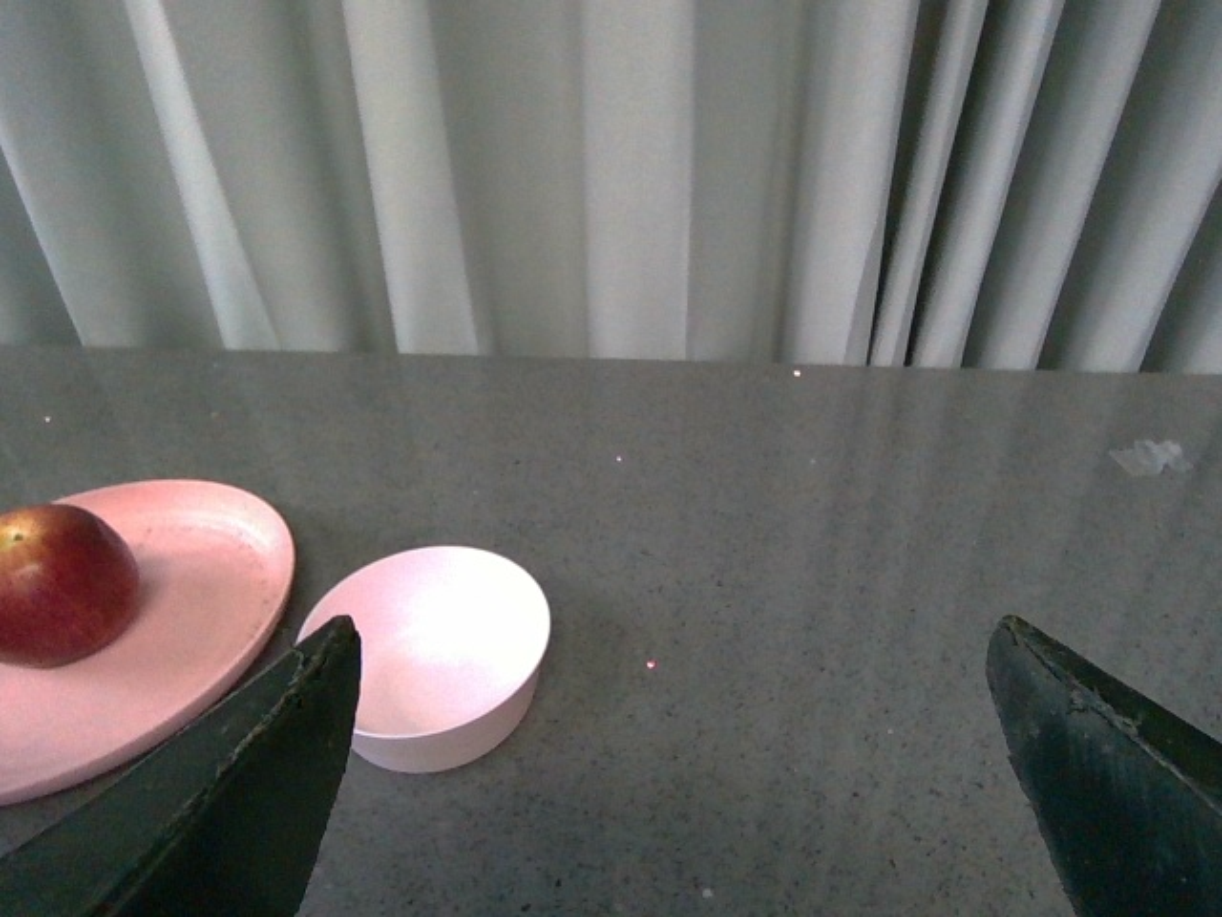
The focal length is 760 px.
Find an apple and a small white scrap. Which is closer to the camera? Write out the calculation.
Apple: at (69, 574), depth ≈ 39.8 cm
Small white scrap: at (1148, 457), depth ≈ 58.9 cm
Compare the depths: 39.8 < 58.9
Answer: apple
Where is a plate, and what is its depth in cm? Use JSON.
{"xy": [210, 545], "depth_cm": 49.9}
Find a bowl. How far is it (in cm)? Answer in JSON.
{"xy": [451, 621], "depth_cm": 43.2}
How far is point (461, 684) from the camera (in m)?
0.398
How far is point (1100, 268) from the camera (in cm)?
66.1
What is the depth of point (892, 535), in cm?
50.6
